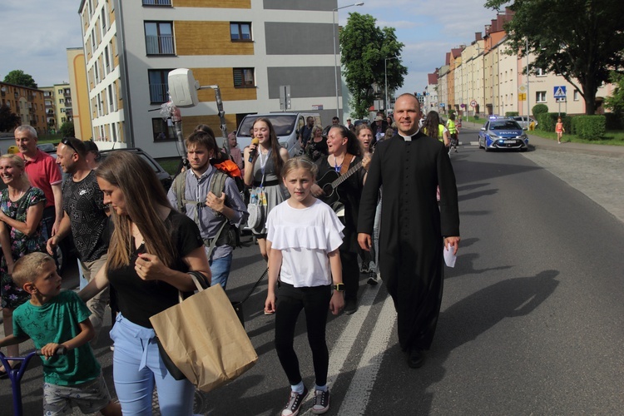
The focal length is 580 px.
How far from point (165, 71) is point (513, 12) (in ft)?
71.0

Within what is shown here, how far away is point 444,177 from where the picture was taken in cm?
424

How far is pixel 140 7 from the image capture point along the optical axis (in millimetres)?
35812

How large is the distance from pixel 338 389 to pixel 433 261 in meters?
1.17

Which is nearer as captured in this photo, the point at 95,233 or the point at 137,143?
the point at 95,233

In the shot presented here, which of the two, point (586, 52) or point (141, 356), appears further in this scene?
point (586, 52)

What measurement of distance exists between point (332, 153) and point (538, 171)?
47.2 ft

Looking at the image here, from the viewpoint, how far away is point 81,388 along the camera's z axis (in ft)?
10.1

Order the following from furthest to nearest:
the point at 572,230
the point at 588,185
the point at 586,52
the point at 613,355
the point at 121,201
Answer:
the point at 586,52 > the point at 588,185 > the point at 572,230 > the point at 613,355 > the point at 121,201

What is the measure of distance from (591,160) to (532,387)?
2054cm

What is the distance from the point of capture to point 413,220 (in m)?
4.30

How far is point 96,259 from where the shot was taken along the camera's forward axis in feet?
14.9

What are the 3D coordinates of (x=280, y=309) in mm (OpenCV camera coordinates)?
(-190, 619, 3553)

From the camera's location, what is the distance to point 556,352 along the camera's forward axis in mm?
4402

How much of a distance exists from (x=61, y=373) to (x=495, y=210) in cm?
982

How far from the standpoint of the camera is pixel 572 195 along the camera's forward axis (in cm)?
1304

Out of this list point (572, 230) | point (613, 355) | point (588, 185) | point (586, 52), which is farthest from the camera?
point (586, 52)

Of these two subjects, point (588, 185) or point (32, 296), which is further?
point (588, 185)

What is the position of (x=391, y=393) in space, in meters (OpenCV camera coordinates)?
(0.52, 1.22, 3.86)

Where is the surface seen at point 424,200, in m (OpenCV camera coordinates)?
(0.82, -0.05, 4.27)

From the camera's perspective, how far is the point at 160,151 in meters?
36.5

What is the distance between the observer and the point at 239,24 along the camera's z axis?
129 ft

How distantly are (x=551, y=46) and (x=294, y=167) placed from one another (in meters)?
37.8
